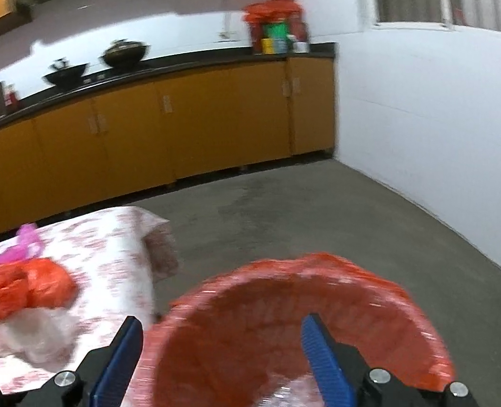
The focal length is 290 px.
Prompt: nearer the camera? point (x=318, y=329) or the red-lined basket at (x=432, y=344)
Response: Point (x=318, y=329)

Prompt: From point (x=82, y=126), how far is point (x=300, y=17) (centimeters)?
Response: 171.7 cm

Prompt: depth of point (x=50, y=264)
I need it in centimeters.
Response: 28.8 cm

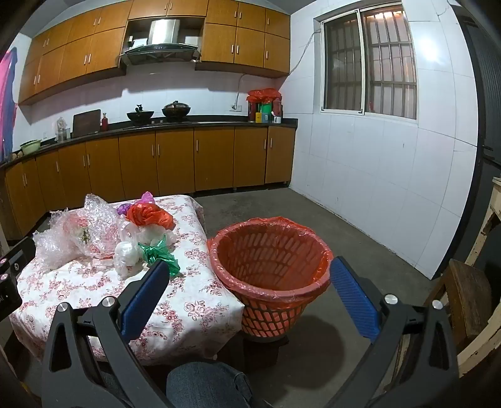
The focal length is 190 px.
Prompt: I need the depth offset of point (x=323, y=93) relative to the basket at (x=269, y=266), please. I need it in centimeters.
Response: 113.1 cm

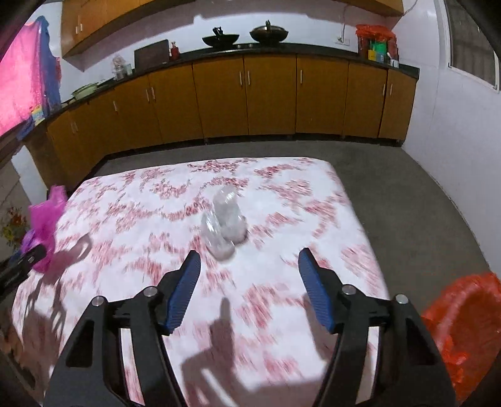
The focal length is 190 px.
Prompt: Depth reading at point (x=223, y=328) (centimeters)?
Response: 13.0 cm

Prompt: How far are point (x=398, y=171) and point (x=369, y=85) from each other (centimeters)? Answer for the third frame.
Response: 72.0 cm

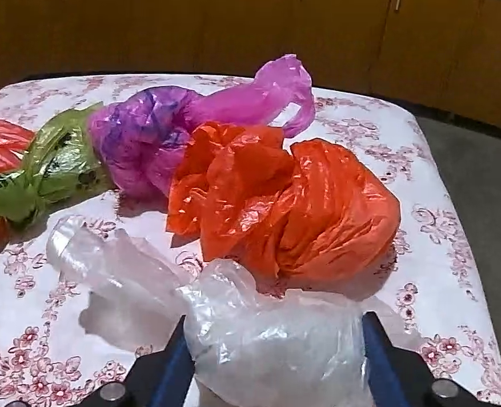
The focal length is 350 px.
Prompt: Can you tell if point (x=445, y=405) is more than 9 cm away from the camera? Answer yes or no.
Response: No

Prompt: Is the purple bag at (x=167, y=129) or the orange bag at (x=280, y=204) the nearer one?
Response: The orange bag

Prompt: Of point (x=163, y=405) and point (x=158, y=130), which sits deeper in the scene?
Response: Point (x=158, y=130)

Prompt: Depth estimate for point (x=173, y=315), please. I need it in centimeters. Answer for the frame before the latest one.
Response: 6.7 cm

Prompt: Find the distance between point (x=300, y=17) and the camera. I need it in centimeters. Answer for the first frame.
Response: 188.8 cm

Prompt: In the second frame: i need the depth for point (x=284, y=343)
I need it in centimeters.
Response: 45.1 cm

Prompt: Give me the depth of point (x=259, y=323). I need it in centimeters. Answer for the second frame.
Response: 33.8 cm

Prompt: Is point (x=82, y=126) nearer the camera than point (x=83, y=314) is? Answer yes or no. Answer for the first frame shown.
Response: No

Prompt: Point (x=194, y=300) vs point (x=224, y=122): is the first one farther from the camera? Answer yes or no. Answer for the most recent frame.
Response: No

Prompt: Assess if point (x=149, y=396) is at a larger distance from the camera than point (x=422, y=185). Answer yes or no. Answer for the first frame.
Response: No

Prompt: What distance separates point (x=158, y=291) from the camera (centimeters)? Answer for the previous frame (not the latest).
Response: 7.1 cm

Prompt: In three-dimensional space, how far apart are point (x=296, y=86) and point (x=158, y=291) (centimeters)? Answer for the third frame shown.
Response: 148.5 cm

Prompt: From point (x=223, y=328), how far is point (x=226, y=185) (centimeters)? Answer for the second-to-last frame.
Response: 18.6 cm

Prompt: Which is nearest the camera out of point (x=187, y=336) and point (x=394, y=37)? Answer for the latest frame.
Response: Point (x=187, y=336)

